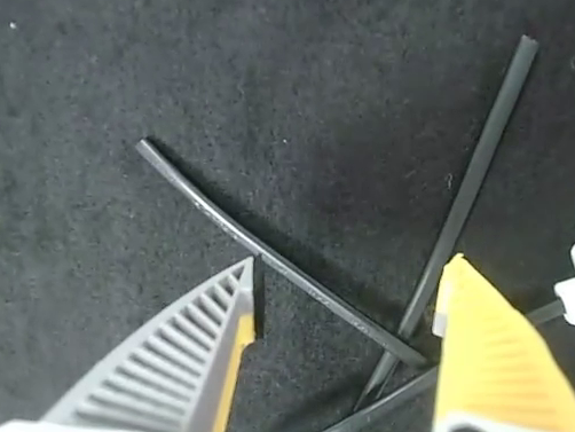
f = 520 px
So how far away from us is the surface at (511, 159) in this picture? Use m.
0.138
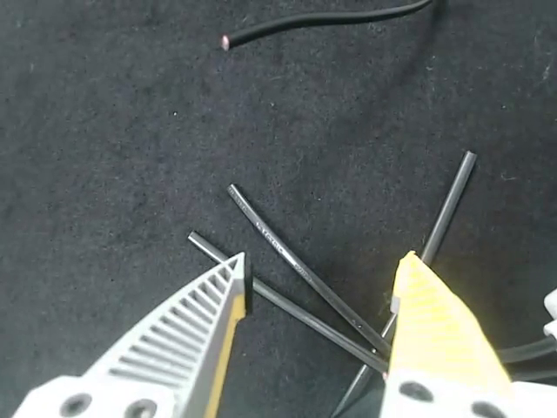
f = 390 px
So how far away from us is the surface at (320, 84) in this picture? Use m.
0.178
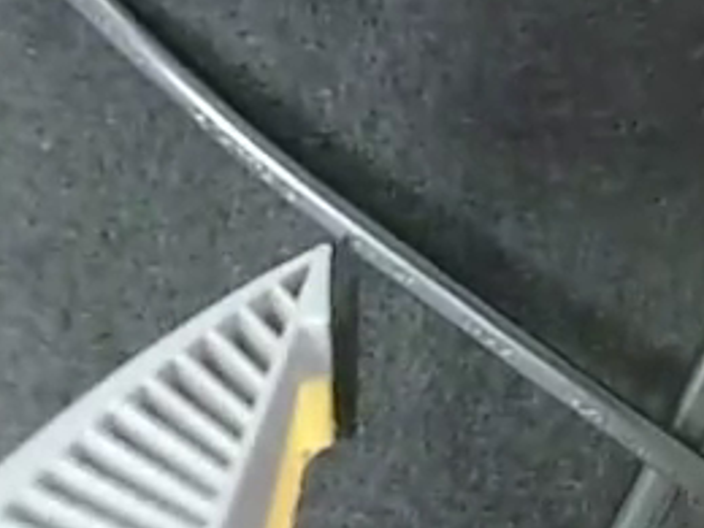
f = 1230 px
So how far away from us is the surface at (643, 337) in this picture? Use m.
0.150
